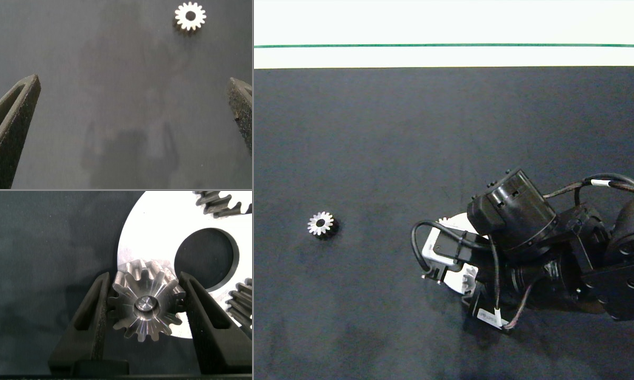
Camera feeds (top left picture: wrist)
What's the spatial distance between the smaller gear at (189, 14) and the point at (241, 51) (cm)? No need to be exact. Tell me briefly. I'd say 9 cm.
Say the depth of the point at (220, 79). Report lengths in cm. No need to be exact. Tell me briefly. That's 35 cm.
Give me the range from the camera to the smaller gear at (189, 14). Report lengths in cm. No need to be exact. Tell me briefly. About 35 cm from the camera.
